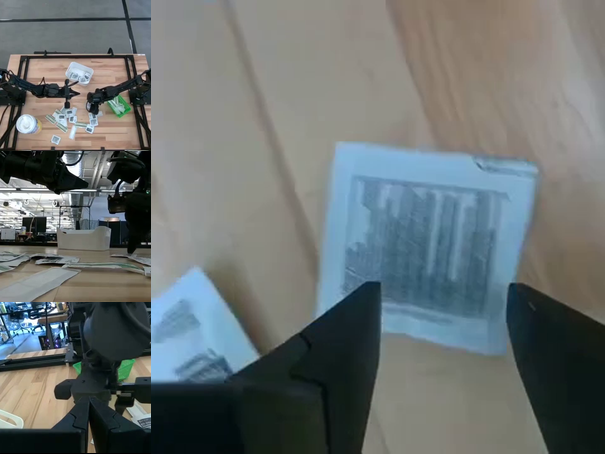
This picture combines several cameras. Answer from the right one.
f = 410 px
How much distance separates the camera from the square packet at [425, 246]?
4.6 in

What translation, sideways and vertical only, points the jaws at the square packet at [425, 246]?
Left 0.3 in and up 0.3 in

